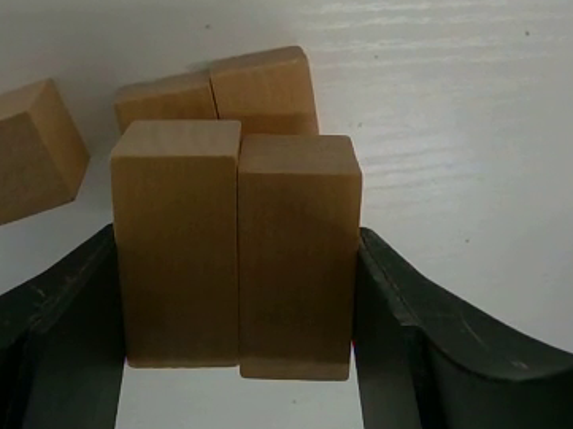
(1) Which direction, right or left, in the image should the small cube near <176, 97> be carried to place it onto the smaller tan block near <265, 88>?
Solution: Right
(2) To crop this photo so the small cube near <176, 97> stays in but the smaller tan block near <265, 88> is cut off, which side should I trim from, left or right?
Solution: Right
